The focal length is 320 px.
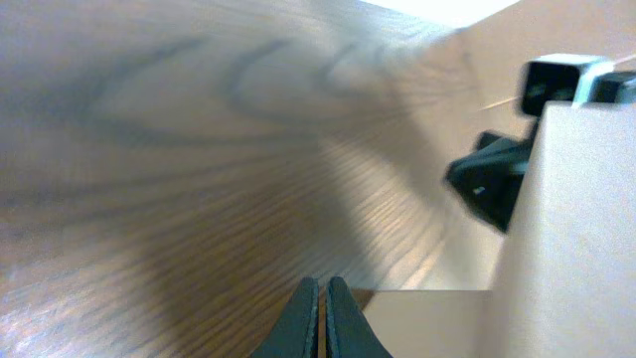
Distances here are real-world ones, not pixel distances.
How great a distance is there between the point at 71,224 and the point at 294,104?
176mm

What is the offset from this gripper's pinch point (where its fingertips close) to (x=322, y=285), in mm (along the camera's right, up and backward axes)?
(2, -48, -153)

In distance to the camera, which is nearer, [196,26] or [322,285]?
[196,26]

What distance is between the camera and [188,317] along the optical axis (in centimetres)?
16.7

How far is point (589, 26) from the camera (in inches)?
25.64

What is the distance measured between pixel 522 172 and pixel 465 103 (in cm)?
57.2

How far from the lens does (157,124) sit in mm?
176

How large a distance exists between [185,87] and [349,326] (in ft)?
0.584

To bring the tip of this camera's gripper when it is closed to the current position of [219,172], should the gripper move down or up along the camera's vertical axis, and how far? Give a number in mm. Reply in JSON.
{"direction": "up", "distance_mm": 38}

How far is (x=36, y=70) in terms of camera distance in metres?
0.140

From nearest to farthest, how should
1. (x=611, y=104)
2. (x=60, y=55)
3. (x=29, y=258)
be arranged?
(x=29, y=258), (x=60, y=55), (x=611, y=104)

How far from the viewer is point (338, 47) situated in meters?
0.341

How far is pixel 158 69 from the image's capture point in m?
0.183

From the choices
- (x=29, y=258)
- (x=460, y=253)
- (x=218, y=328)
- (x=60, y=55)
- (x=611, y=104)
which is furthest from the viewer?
(x=460, y=253)

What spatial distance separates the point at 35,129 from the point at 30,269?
0.190 feet

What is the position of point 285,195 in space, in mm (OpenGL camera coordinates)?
(-26, -12, -239)

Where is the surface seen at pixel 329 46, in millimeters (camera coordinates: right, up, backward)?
(9, 135, -327)

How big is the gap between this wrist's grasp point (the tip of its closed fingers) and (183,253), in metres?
0.106

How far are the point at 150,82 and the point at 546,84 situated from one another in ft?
0.825

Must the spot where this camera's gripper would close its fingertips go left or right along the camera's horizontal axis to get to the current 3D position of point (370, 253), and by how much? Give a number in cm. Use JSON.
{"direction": "right", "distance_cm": 4.8}

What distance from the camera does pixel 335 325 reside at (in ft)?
0.214

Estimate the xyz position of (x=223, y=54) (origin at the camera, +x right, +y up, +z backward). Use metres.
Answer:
(-0.067, 0.086, -0.221)

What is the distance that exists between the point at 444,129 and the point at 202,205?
475 millimetres

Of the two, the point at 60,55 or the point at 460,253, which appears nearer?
the point at 60,55

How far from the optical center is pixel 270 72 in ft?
0.832

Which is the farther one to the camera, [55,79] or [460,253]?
[460,253]

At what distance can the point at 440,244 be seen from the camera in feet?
1.444
